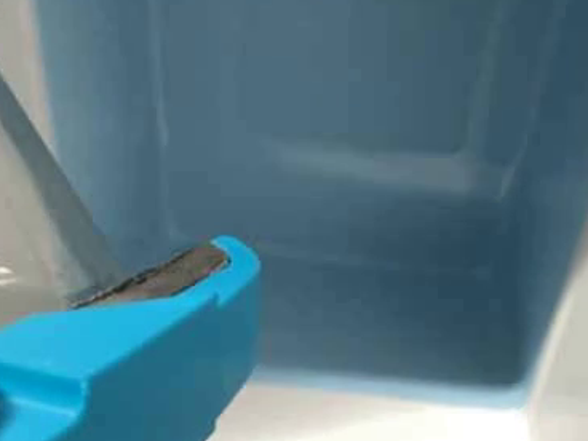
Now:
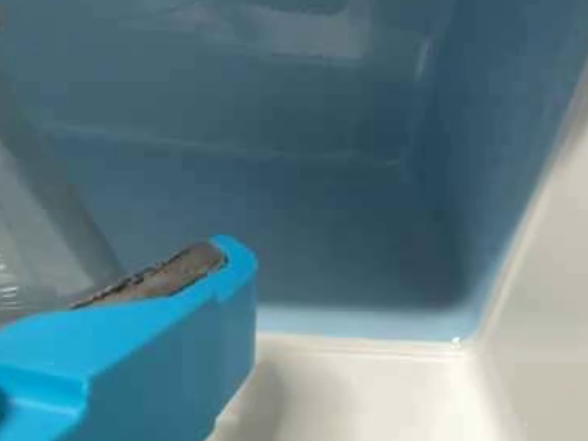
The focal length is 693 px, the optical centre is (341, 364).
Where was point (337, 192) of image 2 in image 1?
[431, 295]
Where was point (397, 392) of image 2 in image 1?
out of view
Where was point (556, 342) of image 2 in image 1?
[572, 405]
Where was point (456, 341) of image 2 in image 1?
[511, 410]
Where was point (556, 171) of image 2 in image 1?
[575, 277]
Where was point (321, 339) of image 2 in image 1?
[401, 402]
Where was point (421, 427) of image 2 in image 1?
out of view
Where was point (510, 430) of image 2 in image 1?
out of view
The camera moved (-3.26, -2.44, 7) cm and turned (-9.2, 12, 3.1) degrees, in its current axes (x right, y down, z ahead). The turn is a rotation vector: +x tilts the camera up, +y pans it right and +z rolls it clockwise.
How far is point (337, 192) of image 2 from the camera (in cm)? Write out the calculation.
Same point in image 1: (431, 295)
Lens distortion: small
Corrected for the turn = (431, 295) rotated by (9.2, -12, -3.1) degrees = (278, 179)
Shift in x = 278 - 337 = -59 px
Pixels from centre = 278 - 341 = -63 px
Depth = (focal length · move right - pixels from centre · move ahead) / shift = (693 · (-3.26) - (-63) · 7) / (-59) = (-2259.18 - (-441)) / (-59) = -1818.18 / (-59) = 30.8 cm
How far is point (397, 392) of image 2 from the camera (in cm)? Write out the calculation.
Same point in image 1: out of view, so can't triangulate
Depth ≈ 23.4 cm
